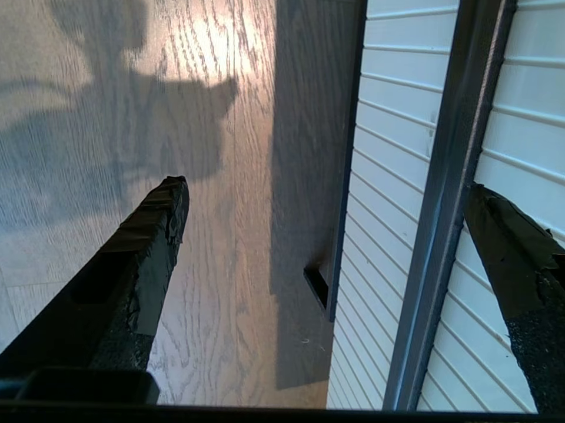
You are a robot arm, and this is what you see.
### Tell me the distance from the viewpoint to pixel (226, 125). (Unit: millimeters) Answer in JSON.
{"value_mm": 425}

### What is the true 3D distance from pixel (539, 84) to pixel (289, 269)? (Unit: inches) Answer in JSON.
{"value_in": 16.1}

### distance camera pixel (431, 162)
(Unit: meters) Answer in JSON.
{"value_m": 0.205}

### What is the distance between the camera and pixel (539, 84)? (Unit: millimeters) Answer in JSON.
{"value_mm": 149}

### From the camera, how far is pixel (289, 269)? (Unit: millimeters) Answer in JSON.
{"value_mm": 523}

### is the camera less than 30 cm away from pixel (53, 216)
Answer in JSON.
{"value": false}

